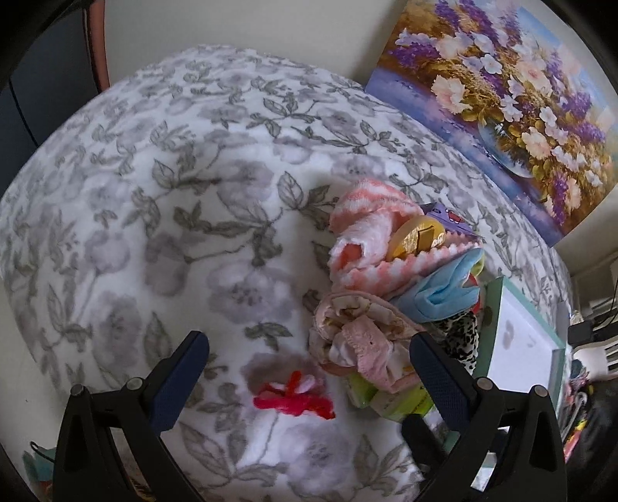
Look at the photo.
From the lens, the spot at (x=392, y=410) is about 5 inches away.
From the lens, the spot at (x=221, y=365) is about 7 inches away.
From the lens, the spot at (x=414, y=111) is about 14 inches away.
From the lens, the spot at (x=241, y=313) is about 7 inches away.
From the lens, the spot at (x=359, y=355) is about 5 inches away.
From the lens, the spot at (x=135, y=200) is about 8 inches away.
